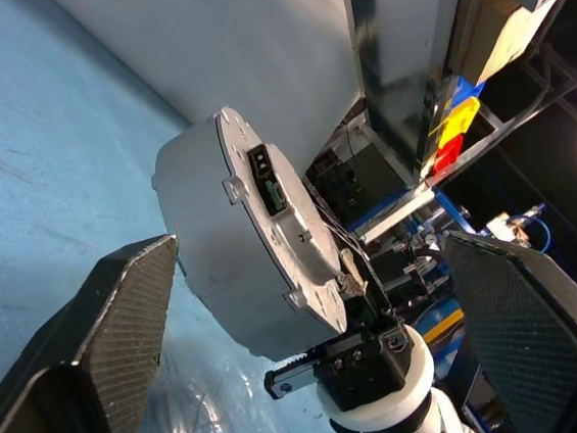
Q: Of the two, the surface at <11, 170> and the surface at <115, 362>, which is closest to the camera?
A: The surface at <115, 362>, by the look of it.
